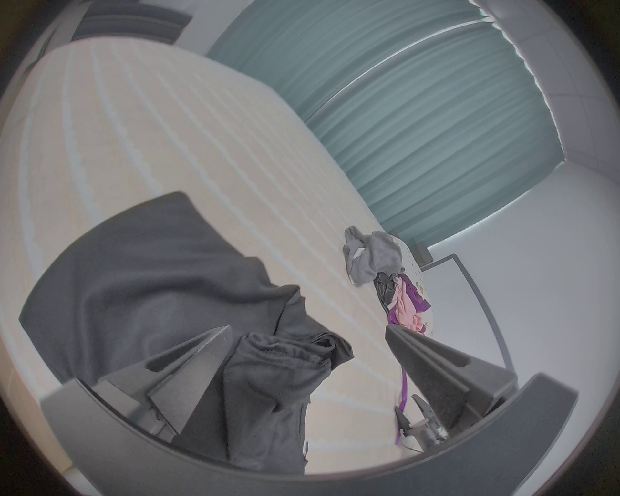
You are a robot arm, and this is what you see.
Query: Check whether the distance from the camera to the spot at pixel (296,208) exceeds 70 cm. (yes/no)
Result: no
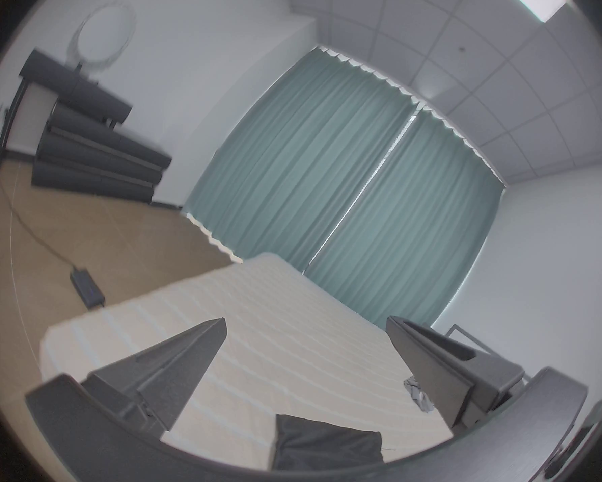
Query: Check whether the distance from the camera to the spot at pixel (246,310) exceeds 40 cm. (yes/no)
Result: yes
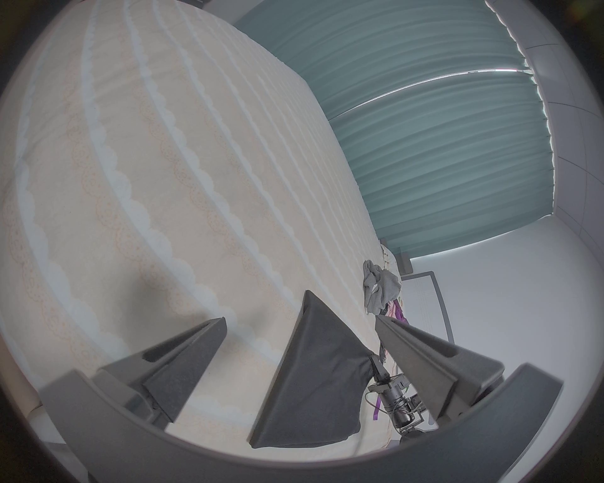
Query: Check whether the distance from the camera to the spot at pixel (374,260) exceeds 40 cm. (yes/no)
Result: yes
